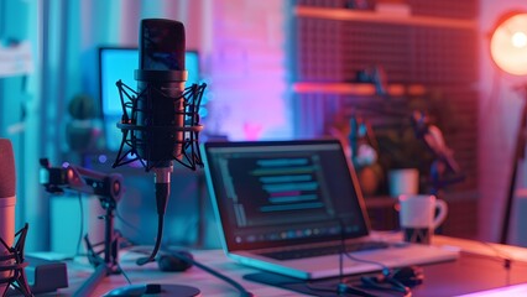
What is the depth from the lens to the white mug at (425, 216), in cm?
209.8
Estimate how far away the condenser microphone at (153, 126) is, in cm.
128.3
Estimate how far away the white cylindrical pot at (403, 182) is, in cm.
437.1
